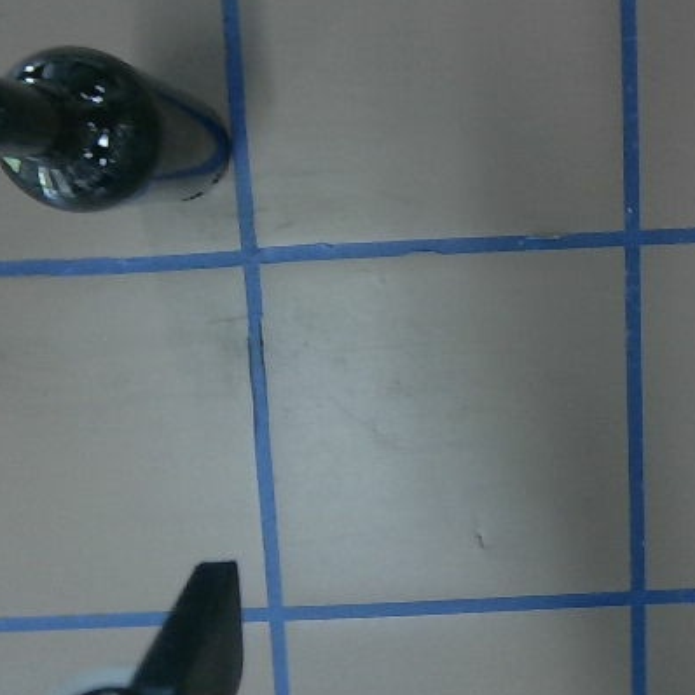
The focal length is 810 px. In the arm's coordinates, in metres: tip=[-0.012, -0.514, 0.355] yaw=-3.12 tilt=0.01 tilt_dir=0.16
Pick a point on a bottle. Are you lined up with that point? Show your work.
Bottle: pixel (82, 128)
Where the gripper would land: (441, 318)
Gap right in the picture: about -0.147 m
Gap up in the picture: about 0.104 m
Picture right, in the arm's axes = (cos(yaw), sin(yaw)) = (cos(-3.12), sin(-3.12)) = (-1.000, -0.022)
Picture up, in the arm's axes = (-sin(yaw), cos(yaw)) = (0.022, -1.000)
Move = gap right * picture right + gap up * picture up = -0.147 * (-1.000, -0.022) + 0.104 * (0.022, -1.000) = (0.149, -0.101) m
New position = tip + move = (-0.012, -0.514) + (0.149, -0.101) = (0.137, -0.615) m
Length of the move = sqrt(0.149^2 + (-0.101)^2) = 0.180 m
Lined up (within 0.02 m)? 0.180 >= 0.02, so no
